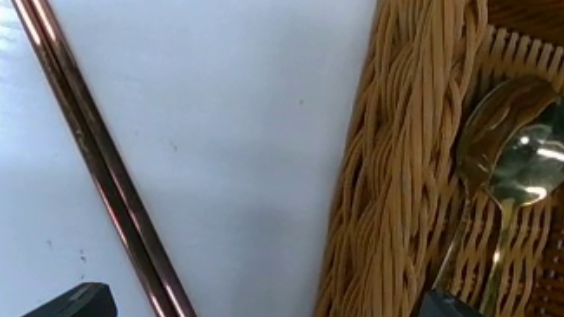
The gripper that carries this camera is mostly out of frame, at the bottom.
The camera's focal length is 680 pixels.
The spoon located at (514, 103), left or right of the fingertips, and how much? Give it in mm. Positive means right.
86
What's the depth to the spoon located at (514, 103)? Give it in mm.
243
